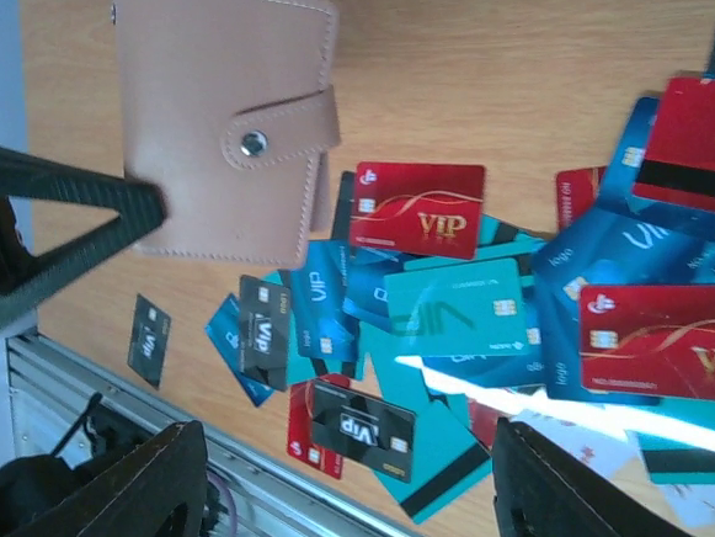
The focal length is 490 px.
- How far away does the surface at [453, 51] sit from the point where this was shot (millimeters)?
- roughly 273 mm
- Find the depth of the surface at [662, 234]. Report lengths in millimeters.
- roughly 227 mm
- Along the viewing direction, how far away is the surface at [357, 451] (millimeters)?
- roughly 348 mm
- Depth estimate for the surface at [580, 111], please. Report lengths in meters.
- roughly 0.244 m
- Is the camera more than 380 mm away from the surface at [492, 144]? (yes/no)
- no
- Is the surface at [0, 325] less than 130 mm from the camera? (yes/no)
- no
